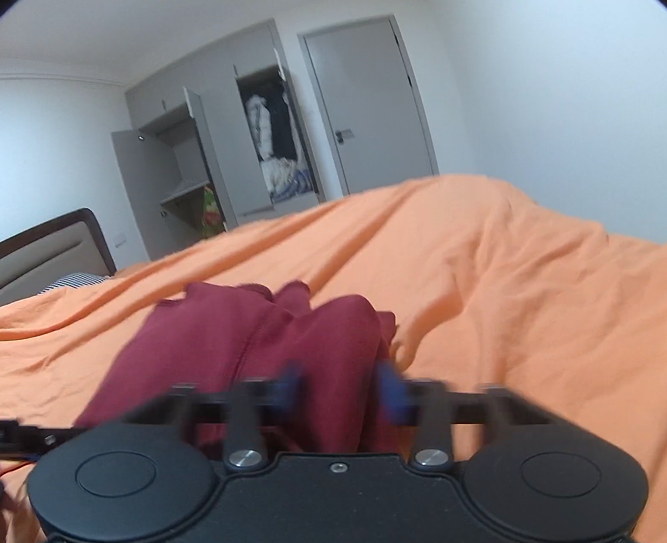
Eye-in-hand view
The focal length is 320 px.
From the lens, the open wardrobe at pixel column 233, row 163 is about 2.75m away.
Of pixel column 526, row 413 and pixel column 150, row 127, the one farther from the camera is pixel column 150, row 127.
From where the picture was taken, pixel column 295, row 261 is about 0.51m away.
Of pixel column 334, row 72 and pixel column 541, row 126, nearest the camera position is pixel column 541, row 126.
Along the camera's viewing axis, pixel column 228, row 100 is 2.53m out.
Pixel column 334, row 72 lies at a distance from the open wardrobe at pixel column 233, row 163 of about 1.24m.
